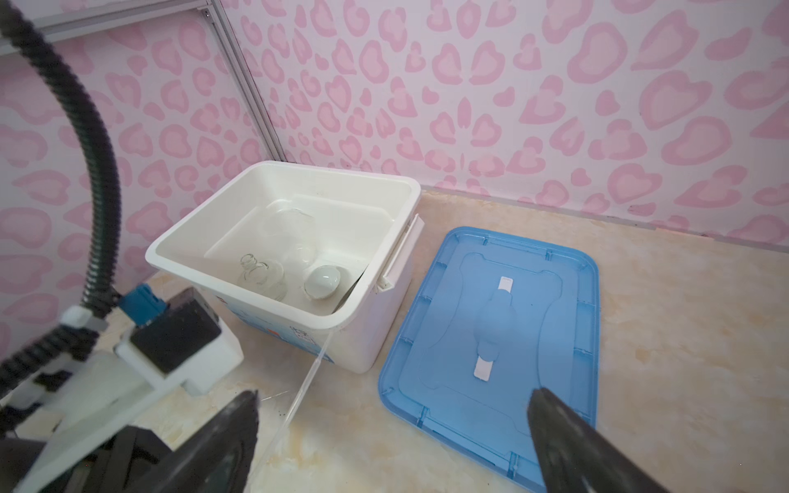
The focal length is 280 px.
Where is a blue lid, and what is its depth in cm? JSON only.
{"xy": [519, 334], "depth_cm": 38.7}
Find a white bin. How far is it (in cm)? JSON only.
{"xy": [360, 206], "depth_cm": 45.0}
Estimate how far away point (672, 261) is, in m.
0.434
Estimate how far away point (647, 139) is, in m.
0.438
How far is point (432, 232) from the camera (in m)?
0.559
